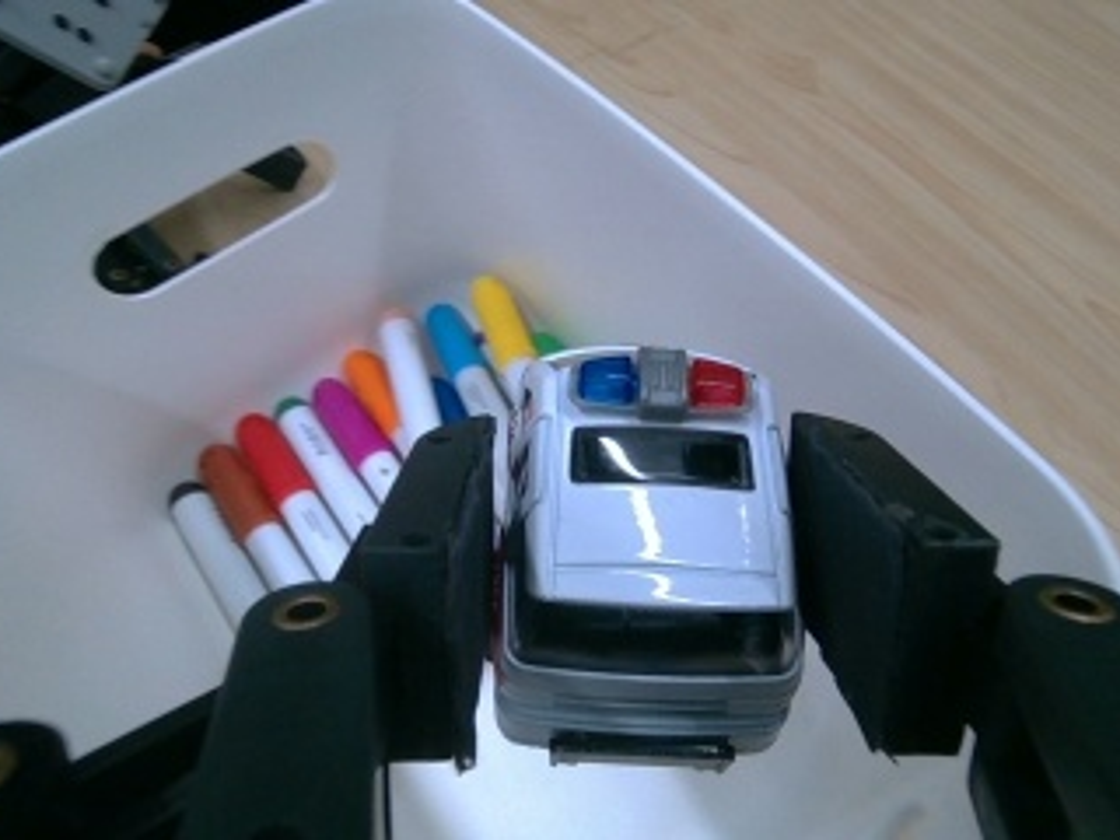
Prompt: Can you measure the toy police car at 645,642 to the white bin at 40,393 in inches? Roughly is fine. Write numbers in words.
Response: nine inches

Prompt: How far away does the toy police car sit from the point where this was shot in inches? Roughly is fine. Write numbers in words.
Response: three inches

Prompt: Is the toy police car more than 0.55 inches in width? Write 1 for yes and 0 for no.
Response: 1

